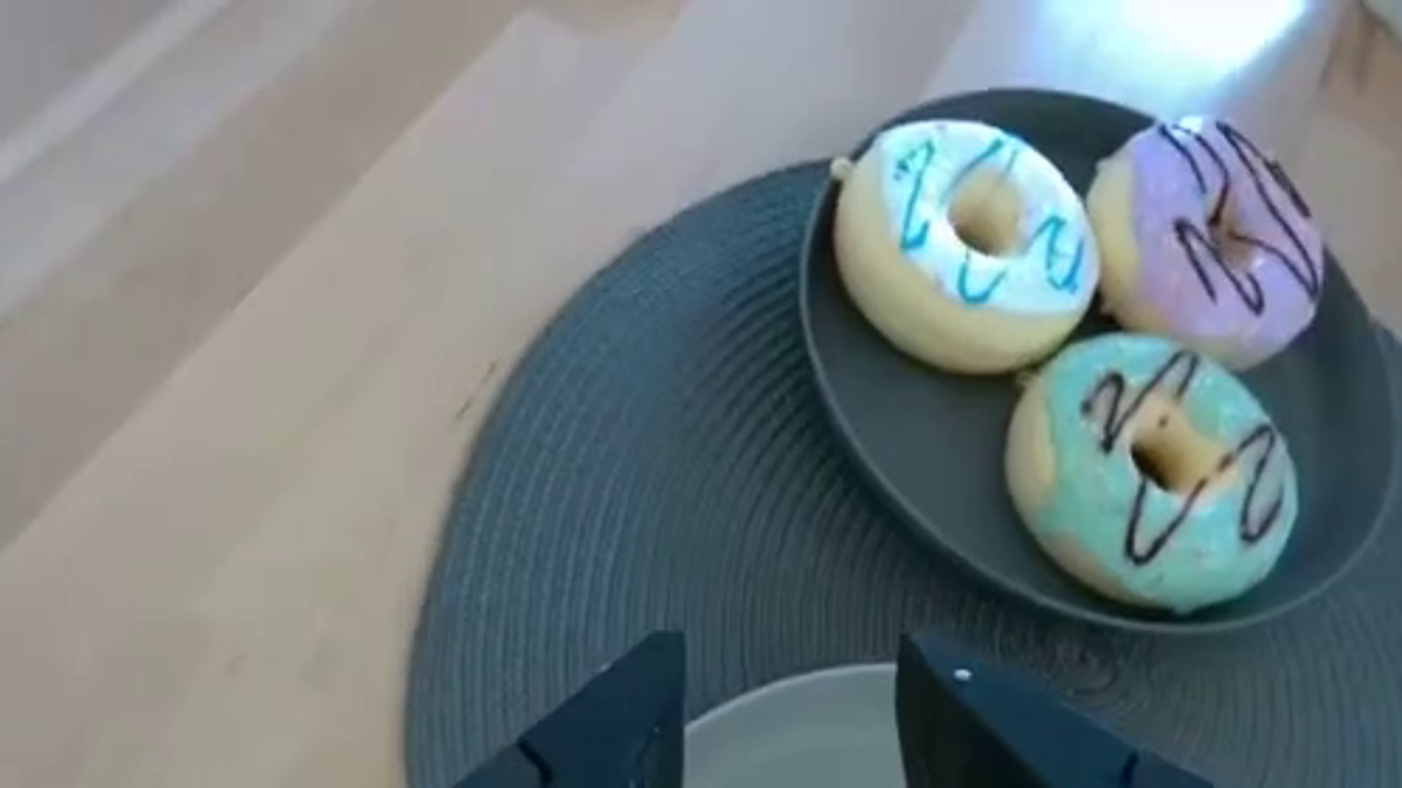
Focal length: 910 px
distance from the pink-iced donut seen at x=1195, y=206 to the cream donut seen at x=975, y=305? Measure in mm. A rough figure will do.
The pink-iced donut seen at x=1195, y=206 and the cream donut seen at x=975, y=305 are 83 millimetres apart.
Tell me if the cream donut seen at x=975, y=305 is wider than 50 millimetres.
yes
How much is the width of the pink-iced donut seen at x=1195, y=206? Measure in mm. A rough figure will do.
The width across the pink-iced donut seen at x=1195, y=206 works out to 80 millimetres.
